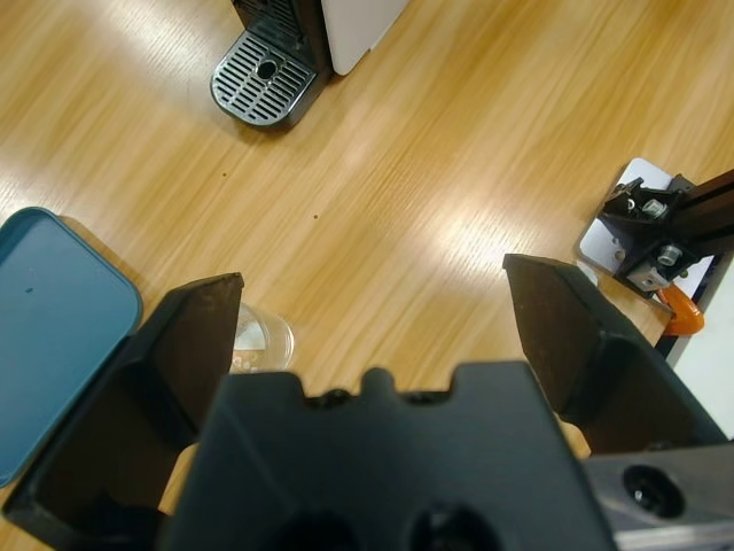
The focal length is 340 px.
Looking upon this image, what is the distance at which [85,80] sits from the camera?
336 mm

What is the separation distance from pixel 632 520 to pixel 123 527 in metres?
0.08

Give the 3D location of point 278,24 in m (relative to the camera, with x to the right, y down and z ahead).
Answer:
(-0.080, -0.225, 0.278)

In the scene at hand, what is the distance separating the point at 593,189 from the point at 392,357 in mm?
244

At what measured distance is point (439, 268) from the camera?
1.031ft

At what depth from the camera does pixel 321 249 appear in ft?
1.04

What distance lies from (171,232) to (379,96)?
0.779 ft

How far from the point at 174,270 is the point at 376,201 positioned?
0.20m

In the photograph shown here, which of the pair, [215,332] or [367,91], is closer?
[215,332]

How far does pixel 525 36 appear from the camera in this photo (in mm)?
334

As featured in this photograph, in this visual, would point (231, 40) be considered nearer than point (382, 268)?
No

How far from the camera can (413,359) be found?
0.31 meters

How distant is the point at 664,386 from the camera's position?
64 mm

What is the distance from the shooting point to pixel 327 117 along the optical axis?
330 millimetres

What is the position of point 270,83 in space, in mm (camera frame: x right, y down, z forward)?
(-95, -194, 307)

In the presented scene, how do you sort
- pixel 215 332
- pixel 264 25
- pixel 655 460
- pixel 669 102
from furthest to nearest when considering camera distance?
pixel 669 102 > pixel 264 25 > pixel 215 332 > pixel 655 460

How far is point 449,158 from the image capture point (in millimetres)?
324

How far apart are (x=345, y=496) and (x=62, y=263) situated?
15.98 inches

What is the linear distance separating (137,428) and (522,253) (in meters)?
0.31

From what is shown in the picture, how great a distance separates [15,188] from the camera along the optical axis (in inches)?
12.89

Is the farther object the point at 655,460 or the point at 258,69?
the point at 258,69

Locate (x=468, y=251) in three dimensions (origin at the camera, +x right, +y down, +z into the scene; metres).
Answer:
(0.087, -0.042, 0.315)

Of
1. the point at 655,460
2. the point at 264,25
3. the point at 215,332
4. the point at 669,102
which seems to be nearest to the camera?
the point at 655,460
